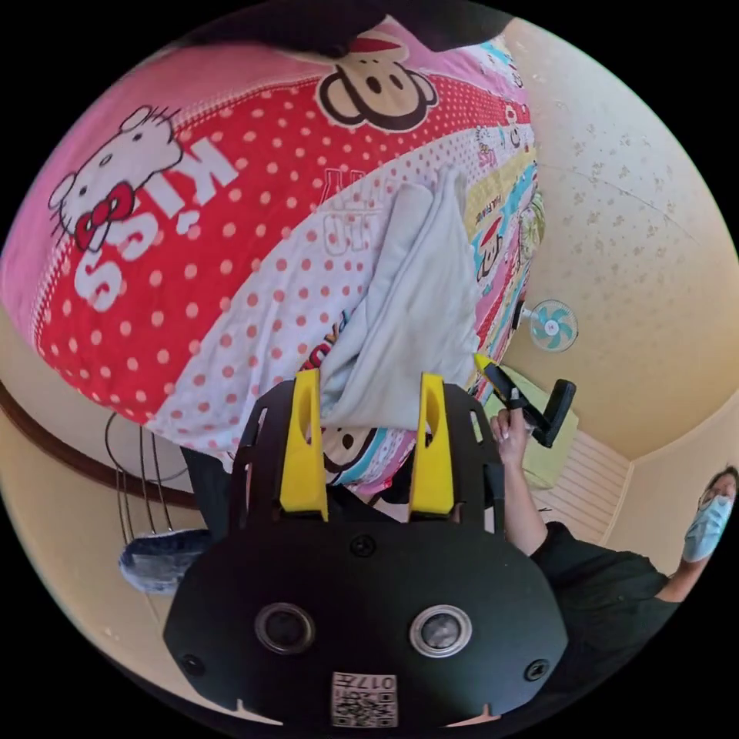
Operator: Please report the distance between the lens and the bed near [232, 232].
Robot: approximately 9.0 cm
Operator: Based on this photo, what's the distance between the spot at pixel [289, 261] and the bed near [232, 232]?
Robot: approximately 4.4 cm
Operator: closer to camera: the spot at pixel [275, 342] or the spot at pixel [190, 370]?
Robot: the spot at pixel [190, 370]
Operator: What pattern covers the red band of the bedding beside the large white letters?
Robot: The red band is covered with pale polka dots.
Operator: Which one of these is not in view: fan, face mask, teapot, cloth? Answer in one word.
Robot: Teapot
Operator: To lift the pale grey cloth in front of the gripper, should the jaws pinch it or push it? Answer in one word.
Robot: Pinch
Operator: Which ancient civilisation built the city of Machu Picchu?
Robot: The Inca civilisation built Machu Picchu.
